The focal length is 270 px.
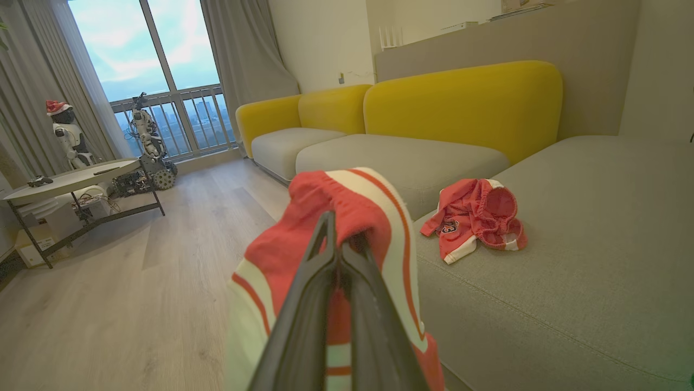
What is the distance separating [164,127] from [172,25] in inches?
47.79

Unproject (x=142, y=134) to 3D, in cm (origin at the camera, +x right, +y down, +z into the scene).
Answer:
(-207.9, -53.4, 267.4)

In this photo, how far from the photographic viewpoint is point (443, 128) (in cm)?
139.7

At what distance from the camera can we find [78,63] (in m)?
2.520

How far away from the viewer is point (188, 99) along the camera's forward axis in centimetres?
333.4

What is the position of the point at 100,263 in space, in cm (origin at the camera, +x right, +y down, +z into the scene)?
(-141.7, 44.7, 148.1)

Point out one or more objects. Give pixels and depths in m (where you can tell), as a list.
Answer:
- jersey (374,199)
- low table (70,181): 1.521 m

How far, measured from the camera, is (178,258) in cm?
140.2

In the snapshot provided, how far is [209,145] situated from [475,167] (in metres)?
3.504

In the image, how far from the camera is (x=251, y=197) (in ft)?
6.829

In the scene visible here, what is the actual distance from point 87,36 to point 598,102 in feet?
14.298

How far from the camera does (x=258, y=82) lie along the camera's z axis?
10.996 feet

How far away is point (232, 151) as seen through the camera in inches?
138.07

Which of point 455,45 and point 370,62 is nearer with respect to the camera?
point 455,45

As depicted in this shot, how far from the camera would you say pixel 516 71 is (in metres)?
1.081

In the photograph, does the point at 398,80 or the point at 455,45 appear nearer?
the point at 455,45

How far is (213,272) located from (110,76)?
3.088 meters

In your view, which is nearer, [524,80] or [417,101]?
[524,80]
